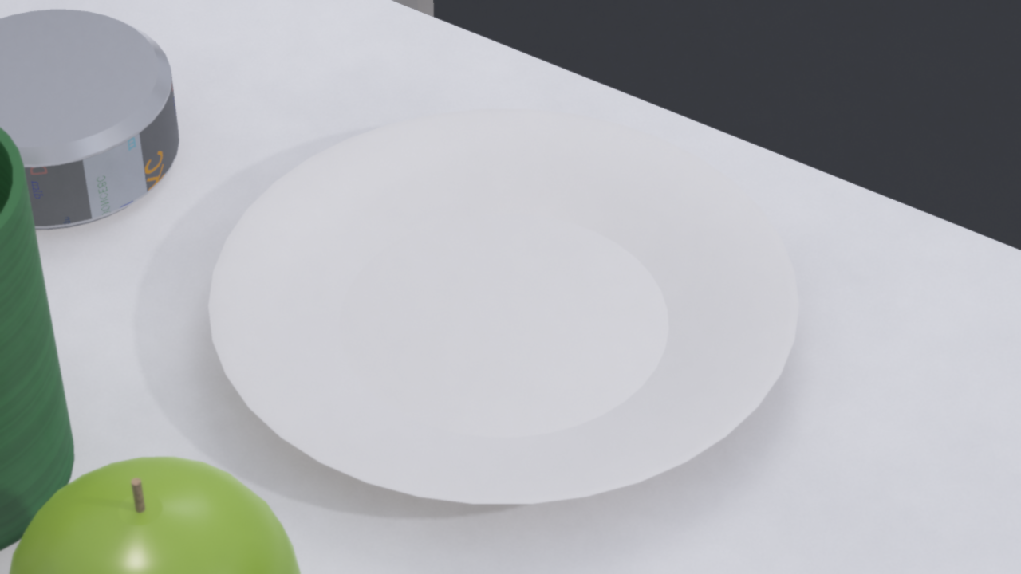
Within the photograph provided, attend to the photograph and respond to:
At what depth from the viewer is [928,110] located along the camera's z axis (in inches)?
76.02

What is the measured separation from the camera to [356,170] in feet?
2.568

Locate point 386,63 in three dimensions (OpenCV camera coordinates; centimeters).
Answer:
(-4.5, -8.1, 85.1)

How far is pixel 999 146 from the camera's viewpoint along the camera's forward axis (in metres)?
1.896

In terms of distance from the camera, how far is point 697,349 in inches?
28.59

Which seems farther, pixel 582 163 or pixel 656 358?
pixel 582 163

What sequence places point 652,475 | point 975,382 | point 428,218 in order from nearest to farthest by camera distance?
point 652,475
point 975,382
point 428,218

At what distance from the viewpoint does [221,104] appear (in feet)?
2.733

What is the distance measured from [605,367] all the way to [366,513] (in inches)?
3.60

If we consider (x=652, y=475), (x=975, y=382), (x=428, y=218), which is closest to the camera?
(x=652, y=475)

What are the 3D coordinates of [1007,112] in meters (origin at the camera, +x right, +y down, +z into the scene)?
(0.407, -0.143, 1.929)

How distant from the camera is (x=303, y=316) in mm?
738

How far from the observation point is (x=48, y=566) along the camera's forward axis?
1.931 feet

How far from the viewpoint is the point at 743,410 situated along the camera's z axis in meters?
0.694

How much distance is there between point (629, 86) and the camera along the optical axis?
1956mm

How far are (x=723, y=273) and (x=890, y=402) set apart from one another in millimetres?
68

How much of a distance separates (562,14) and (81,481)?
4.793 ft

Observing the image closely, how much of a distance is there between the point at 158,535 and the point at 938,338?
0.903 feet

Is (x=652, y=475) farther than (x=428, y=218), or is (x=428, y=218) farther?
(x=428, y=218)

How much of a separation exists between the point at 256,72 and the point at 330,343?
15.2 cm

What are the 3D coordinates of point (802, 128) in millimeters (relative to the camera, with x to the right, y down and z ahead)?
(237, -129, 1913)

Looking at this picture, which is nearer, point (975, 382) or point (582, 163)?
point (975, 382)

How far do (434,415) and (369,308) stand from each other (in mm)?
53
